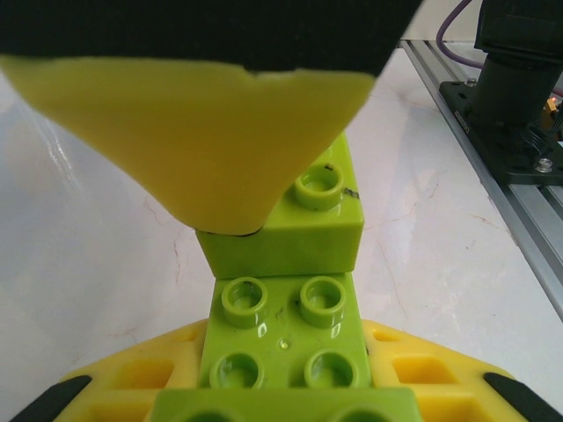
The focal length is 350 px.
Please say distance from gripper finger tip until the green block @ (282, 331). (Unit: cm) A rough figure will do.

The straight-line distance between the gripper tips and the green block @ (282, 331) is 3 centimetres.

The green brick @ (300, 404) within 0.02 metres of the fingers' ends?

no

